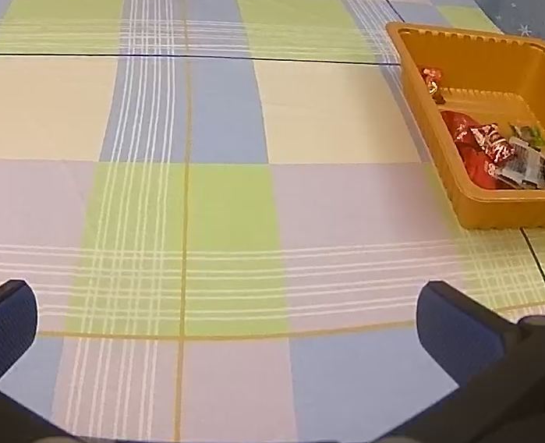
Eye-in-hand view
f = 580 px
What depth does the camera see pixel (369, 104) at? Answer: 59.1 cm
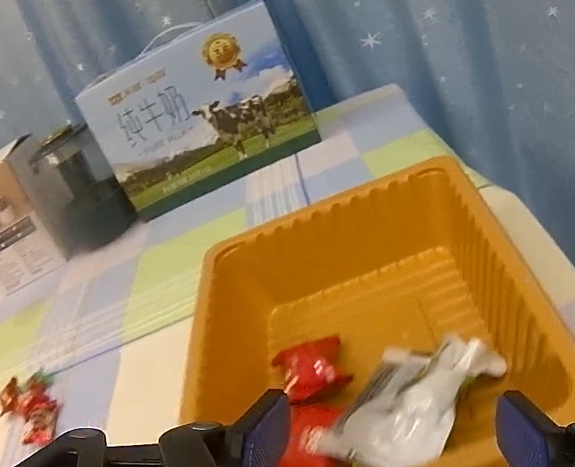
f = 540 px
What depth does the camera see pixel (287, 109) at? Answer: 69.5 cm
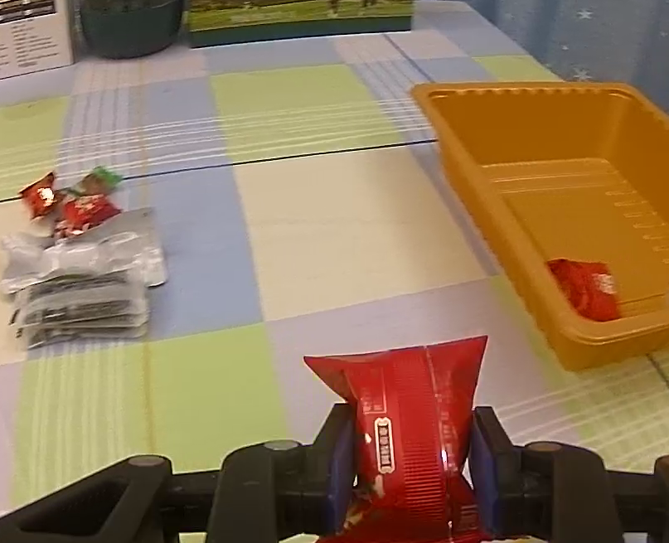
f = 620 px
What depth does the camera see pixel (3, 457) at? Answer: 28.4 cm
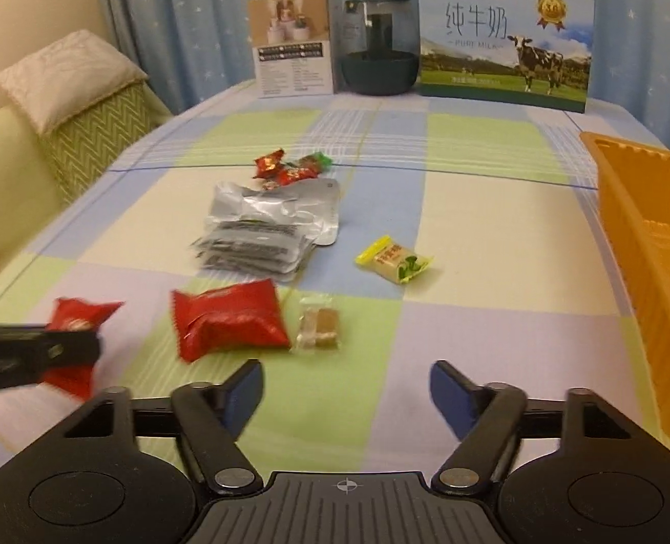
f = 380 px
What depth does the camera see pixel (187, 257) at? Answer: 28.5 cm
